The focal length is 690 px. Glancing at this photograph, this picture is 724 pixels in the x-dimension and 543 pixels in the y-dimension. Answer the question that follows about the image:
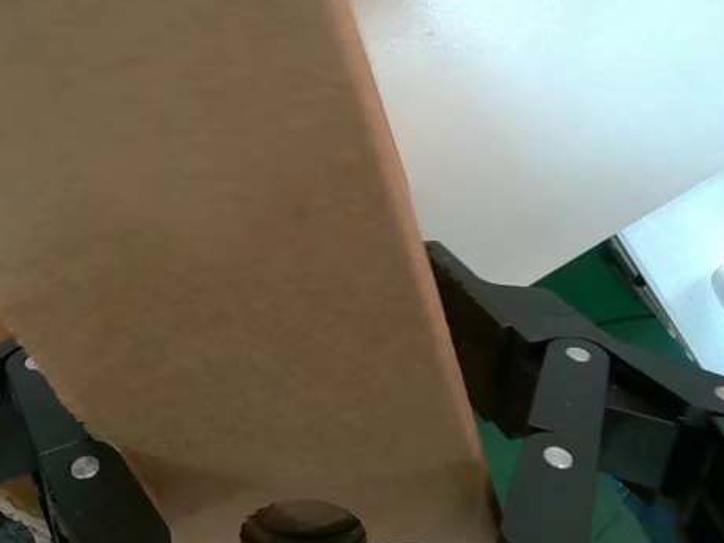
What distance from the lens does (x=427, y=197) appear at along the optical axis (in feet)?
1.157

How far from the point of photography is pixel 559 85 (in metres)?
0.327

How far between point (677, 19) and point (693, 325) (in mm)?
654

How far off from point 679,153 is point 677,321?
0.584 metres

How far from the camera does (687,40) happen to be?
0.324 m

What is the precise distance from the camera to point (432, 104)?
1.051 feet

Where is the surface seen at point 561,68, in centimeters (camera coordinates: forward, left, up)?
(32.2, -8.8, 9.2)

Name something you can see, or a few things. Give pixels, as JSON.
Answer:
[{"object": "box", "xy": [166, 216]}]

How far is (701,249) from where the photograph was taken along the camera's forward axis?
828 mm

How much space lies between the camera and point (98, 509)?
0.271ft

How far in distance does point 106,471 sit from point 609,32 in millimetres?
298

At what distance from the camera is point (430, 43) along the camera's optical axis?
30.1 cm

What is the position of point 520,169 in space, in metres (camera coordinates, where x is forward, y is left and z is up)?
(0.352, -0.076, 0.051)

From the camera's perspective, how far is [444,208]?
0.358 m

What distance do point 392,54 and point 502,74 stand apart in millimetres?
53
